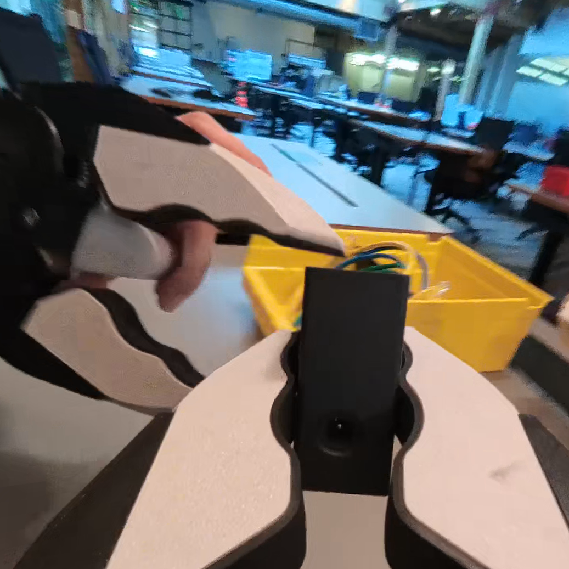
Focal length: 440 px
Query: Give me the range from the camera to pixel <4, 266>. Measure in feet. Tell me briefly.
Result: It's 0.6 ft away.
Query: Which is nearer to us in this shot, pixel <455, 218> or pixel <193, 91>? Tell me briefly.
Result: It's pixel <193, 91>.
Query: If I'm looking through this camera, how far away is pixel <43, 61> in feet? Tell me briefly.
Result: Estimated at 4.5 ft.
